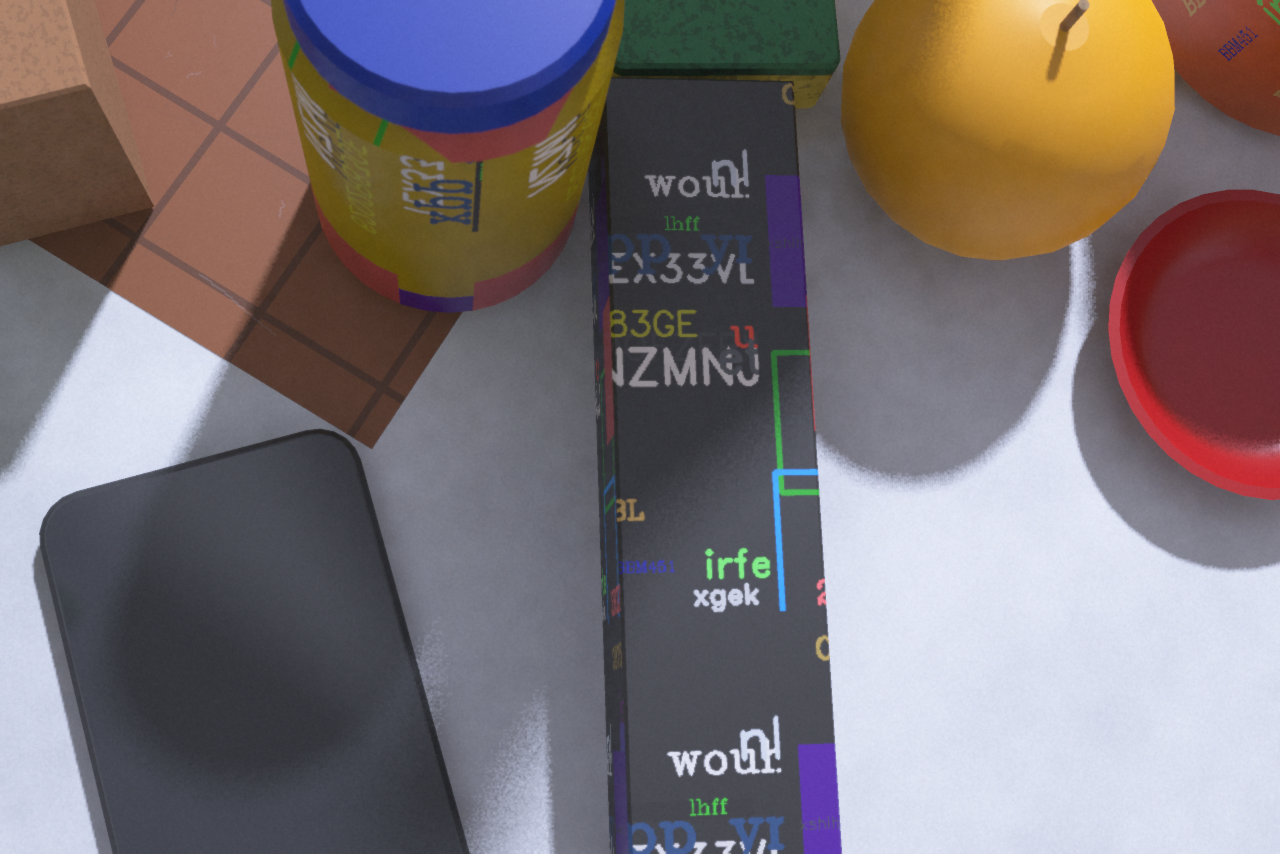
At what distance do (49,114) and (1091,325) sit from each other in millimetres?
260

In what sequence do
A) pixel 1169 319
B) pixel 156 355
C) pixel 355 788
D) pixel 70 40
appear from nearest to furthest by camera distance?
pixel 70 40, pixel 355 788, pixel 156 355, pixel 1169 319

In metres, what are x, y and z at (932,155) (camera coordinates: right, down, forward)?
(0.067, -0.062, 0.336)

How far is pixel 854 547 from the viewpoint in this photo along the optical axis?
0.371m

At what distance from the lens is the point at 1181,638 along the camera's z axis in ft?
1.238

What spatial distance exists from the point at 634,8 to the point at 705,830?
0.644 ft

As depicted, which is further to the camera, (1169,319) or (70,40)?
(1169,319)

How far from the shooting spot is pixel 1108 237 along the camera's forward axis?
1.307 feet

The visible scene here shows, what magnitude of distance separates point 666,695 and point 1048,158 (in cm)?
14.6

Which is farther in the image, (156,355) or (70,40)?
(156,355)

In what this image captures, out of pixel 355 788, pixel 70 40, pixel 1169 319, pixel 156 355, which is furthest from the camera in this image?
pixel 1169 319

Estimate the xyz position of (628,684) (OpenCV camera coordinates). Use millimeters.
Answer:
(-2, 56, 319)

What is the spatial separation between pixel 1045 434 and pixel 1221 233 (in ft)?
0.241

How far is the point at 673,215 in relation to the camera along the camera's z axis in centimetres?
34.2

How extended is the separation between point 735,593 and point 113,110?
177mm

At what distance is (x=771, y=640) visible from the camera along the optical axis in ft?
1.065

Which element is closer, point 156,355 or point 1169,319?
point 156,355

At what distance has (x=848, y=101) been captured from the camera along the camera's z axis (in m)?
0.356

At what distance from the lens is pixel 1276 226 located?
393 millimetres

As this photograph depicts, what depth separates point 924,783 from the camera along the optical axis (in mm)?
361

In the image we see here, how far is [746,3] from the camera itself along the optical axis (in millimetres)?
369

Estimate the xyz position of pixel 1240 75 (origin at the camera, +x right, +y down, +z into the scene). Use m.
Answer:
(0.158, -0.092, 0.388)

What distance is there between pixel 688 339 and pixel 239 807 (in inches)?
5.75
